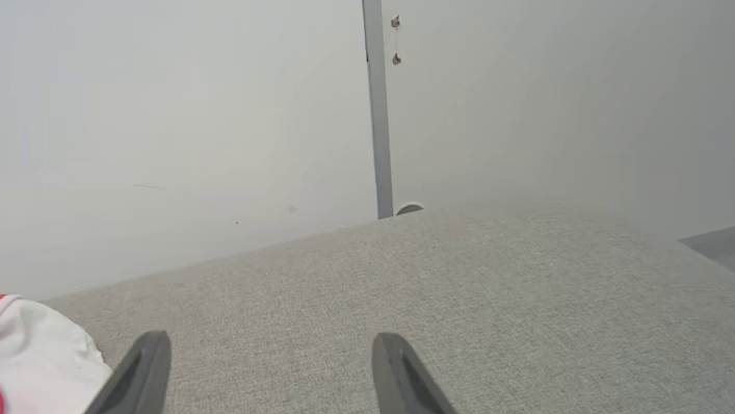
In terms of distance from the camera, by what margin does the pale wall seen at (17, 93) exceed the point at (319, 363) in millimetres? about 170 millimetres
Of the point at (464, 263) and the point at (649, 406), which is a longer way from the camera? the point at (464, 263)
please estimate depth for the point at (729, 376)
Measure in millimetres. about 254 millimetres
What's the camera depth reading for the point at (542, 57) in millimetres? about 633 millimetres
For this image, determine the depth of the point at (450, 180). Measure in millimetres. about 649 millimetres
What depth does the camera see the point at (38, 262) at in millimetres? about 488 millimetres
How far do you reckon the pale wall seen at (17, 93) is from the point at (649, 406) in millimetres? about 520 millimetres
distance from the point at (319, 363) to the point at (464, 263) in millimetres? about 132 millimetres
